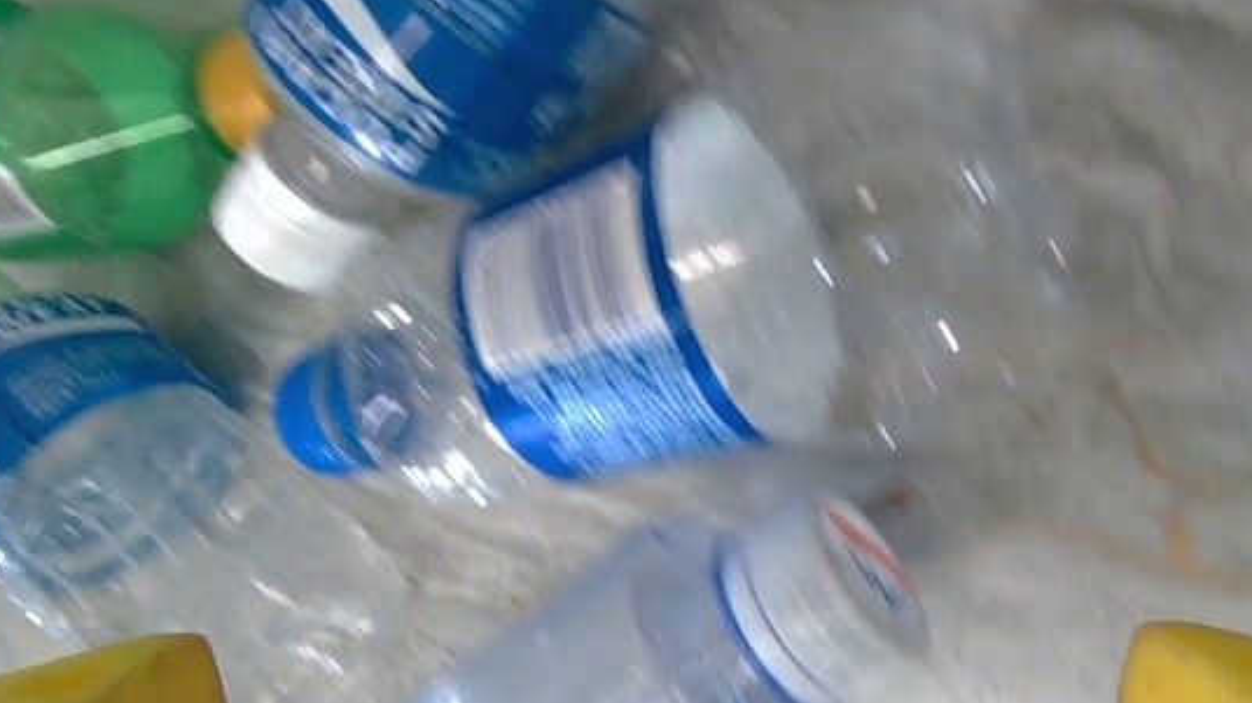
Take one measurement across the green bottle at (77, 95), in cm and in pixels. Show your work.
Physical size ≈ 5.6 cm
Edge pixels: (68, 9), (95, 248)
Apparent size = √((95 − 68)² + (248 − 9)²) = 241 px
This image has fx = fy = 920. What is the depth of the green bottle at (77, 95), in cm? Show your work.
Depth = focal length × physical size ÷ apparent size = 920 × 5.6 ÷ 241 = 21.4 cm
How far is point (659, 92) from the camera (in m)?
0.190
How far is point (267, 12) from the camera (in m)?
0.153
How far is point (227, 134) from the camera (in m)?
0.204
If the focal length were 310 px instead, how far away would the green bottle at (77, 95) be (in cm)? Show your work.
Depth = focal length × physical size ÷ apparent size = 310 × 5.6 ÷ 241 = 7.2 cm
